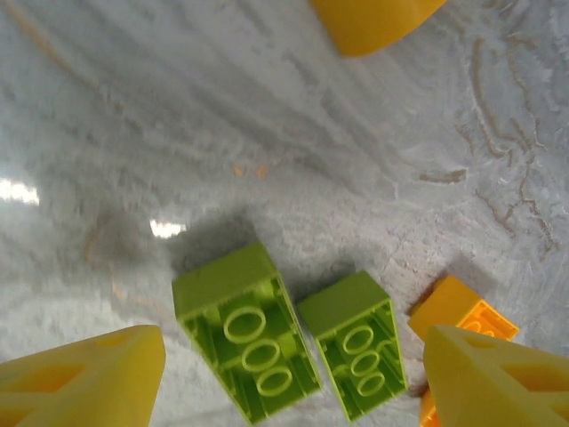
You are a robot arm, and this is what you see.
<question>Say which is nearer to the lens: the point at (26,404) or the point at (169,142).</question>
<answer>The point at (26,404).</answer>
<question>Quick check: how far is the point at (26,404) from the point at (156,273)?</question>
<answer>About 5.7 centimetres.</answer>
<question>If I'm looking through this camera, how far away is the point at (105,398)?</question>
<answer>About 6.7 centimetres.</answer>
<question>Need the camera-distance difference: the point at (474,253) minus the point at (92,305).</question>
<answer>About 6.0 centimetres.</answer>
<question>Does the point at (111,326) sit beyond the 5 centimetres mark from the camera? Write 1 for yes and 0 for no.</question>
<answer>1</answer>
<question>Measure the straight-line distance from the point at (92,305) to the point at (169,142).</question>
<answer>About 5.9 centimetres.</answer>
